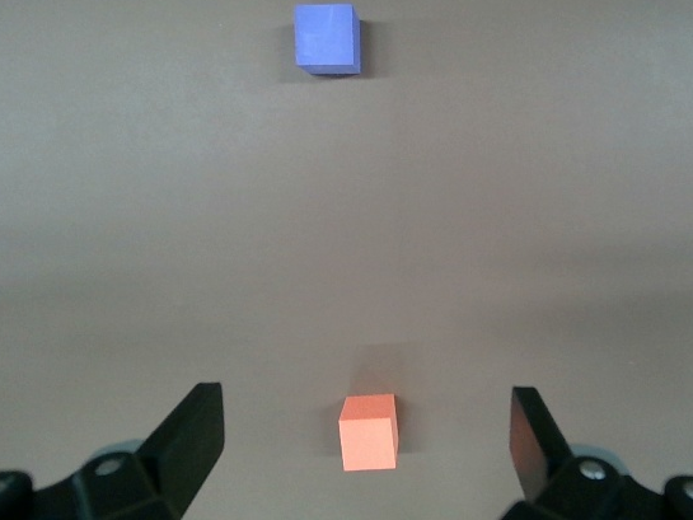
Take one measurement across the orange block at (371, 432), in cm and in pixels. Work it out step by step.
Real span ≈ 6.6 cm
Edge pixels: (340, 434), (397, 431)
Span in the image = √((397 − 340)² + (434 − 431)²) = 57 px
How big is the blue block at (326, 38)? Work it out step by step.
Real span ≈ 6.9 cm
Edge pixels: (326, 4), (328, 74)
Span in the image = √((328 − 326)² + (74 − 4)²) = 70 px
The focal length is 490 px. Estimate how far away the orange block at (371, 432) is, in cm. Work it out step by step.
Depth = focal length × real span ÷ span in the image = 490 × 6.6 ÷ 57 = 56.7 cm
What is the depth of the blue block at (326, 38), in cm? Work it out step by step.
Depth = focal length × real span ÷ span in the image = 490 × 6.9 ÷ 70 = 48.3 cm
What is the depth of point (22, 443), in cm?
63.7
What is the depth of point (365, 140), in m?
0.573
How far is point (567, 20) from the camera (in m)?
0.549
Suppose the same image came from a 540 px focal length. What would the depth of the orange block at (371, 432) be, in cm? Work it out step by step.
Depth = focal length × real span ÷ span in the image = 540 × 6.6 ÷ 57 = 62.5 cm
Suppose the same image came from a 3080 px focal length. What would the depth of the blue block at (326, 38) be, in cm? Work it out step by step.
Depth = focal length × real span ÷ span in the image = 3080 × 6.9 ÷ 70 = 303.6 cm
